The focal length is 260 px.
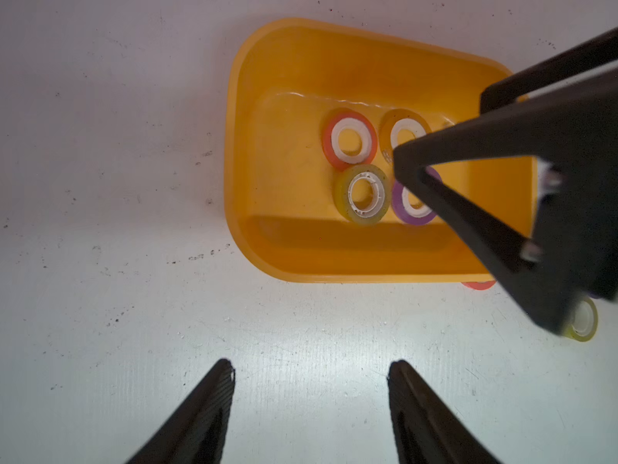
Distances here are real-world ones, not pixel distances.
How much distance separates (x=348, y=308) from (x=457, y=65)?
0.693ft

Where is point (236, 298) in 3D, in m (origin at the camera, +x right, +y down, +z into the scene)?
(-0.061, 0.053, 0.222)

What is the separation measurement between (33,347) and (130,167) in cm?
14.2

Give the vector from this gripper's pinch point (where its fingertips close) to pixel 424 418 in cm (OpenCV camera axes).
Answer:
(3.0, -0.4, -2.7)

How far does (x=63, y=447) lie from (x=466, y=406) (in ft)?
1.161

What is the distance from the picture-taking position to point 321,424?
0.237 meters

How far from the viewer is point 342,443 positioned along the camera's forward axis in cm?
24.1

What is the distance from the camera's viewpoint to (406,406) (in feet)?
0.264

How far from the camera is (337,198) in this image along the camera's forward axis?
0.231 metres

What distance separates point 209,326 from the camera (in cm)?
21.7

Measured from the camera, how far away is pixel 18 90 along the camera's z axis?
190mm

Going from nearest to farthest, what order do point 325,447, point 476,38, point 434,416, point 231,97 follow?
1. point 434,416
2. point 231,97
3. point 325,447
4. point 476,38

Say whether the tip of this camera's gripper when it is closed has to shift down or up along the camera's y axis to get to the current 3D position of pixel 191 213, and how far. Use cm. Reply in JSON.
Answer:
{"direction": "up", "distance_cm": 6.4}

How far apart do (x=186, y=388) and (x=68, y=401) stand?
0.268ft

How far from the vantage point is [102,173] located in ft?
0.660

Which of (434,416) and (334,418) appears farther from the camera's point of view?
(334,418)

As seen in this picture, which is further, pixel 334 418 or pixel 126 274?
pixel 334 418

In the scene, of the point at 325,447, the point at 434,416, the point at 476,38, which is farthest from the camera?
the point at 476,38

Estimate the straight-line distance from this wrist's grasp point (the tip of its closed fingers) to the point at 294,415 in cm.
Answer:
17.1

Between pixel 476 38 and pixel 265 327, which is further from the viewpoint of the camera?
pixel 476 38

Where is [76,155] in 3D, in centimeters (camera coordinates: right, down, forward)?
(-17.8, -5.5, 19.8)

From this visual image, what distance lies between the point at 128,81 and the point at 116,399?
0.234 metres

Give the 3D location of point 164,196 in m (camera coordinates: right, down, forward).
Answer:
(-0.117, -0.027, 0.211)

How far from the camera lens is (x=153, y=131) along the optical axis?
209mm

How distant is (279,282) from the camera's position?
0.756ft

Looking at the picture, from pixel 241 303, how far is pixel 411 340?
0.169 metres

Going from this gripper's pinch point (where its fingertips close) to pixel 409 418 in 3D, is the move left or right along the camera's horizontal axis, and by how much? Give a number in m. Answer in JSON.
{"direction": "right", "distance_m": 0.030}
